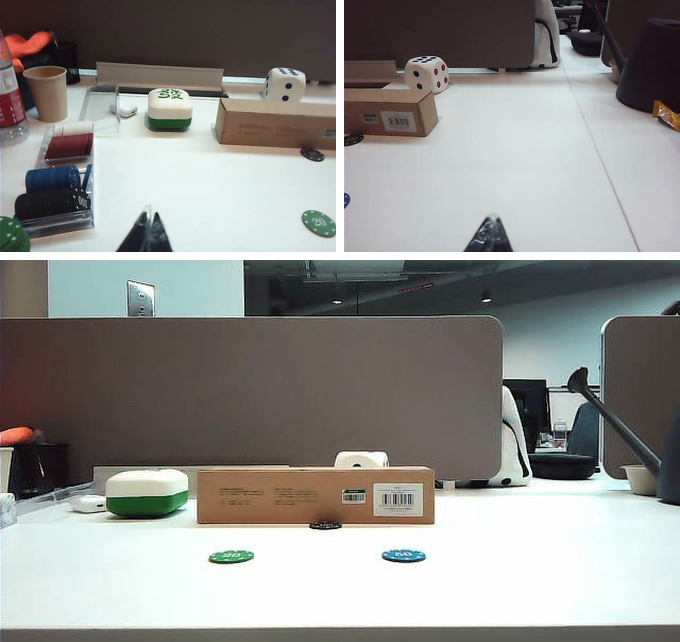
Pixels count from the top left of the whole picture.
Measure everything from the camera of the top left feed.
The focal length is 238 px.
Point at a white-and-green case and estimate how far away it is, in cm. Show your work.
Pixel: (169, 110)
Opposite edges: (147, 110), (192, 110)
Apparent size = 192 − 147 = 45 px
Physical size ≈ 8.4 cm
Depth = focal length × physical size / apparent size = 238 × 8.4 / 45 = 44.4 cm
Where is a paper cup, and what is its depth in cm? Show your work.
Pixel: (48, 93)
Opposite edges: (44, 66), (46, 121)
Apparent size = √((46 − 44)² + (121 − 66)²) = 55 px
Physical size ≈ 10.8 cm
Depth = focal length × physical size / apparent size = 238 × 10.8 / 55 = 46.7 cm
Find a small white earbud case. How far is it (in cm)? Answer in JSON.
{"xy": [125, 110], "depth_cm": 50.4}
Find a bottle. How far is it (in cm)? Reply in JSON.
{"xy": [10, 100], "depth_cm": 37.1}
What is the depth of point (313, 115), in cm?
41.5
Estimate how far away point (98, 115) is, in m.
0.509
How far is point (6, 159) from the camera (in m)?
0.368
